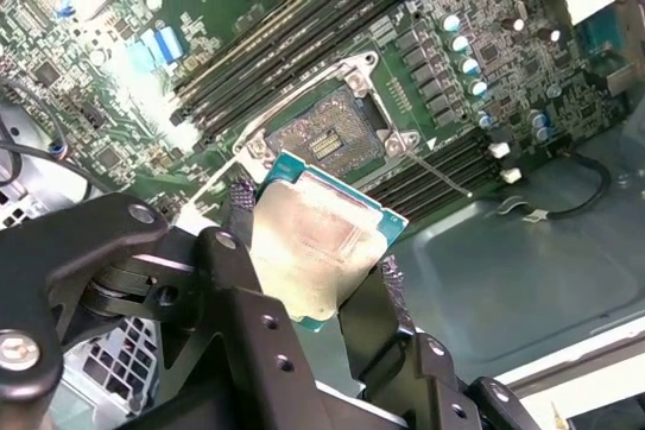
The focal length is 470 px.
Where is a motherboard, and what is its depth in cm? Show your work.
Position in the image: (428, 103)
Opposite edges: (57, 112), (625, 112)
Size in pixels = 625 - 57 = 568 px
Actual size ≈ 34.7 cm
Distance from the camera = focal length * actual size / size in pixels = 470 * 34.7 / 568 = 28.7 cm
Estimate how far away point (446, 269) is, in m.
0.29
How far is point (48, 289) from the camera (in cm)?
7.4
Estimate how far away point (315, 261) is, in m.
0.15
